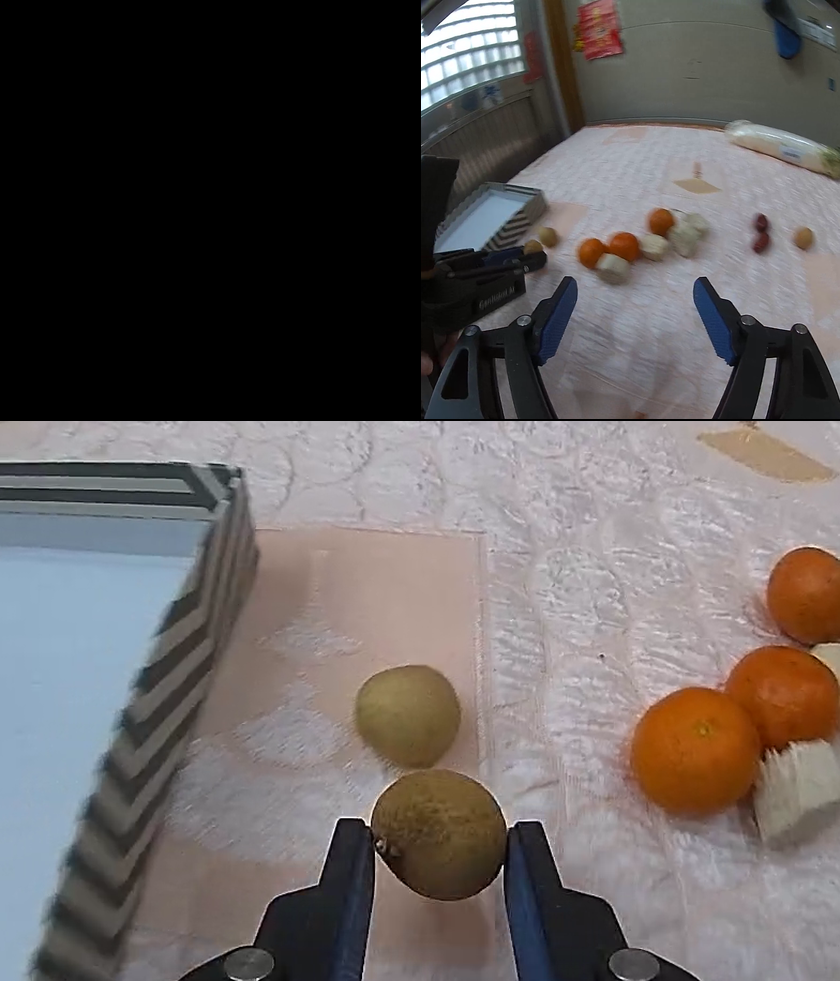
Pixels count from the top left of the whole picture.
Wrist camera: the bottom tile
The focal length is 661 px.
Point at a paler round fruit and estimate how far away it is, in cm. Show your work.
Position in the image: (407, 717)
Endpoints: (353, 723), (462, 713)
Size in pixels = √((462 - 353)² + (723 - 713)²) = 109 px
Actual size ≈ 2.6 cm
Distance from the camera = focal length × actual size / size in pixels = 661 × 2.6 / 109 = 15.8 cm
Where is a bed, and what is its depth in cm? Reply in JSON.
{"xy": [552, 438], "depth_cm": 25.5}
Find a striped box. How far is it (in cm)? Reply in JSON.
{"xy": [145, 727], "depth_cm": 13.2}
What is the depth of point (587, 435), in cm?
26.1
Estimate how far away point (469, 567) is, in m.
0.205
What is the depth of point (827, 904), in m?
0.144
